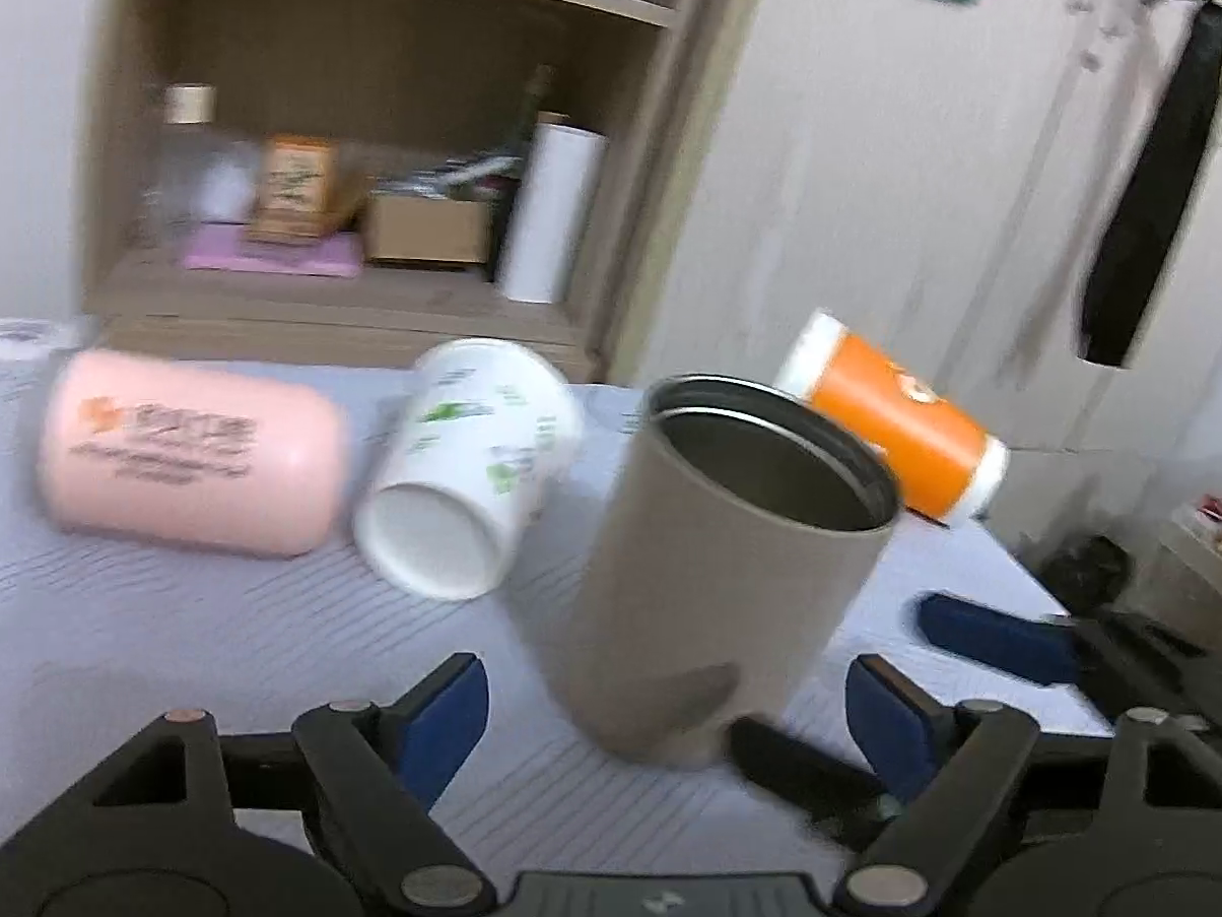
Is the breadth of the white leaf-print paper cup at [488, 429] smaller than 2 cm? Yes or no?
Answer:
no
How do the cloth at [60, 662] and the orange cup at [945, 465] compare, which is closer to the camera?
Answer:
the cloth
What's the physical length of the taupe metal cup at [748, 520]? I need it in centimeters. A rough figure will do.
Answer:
12 cm
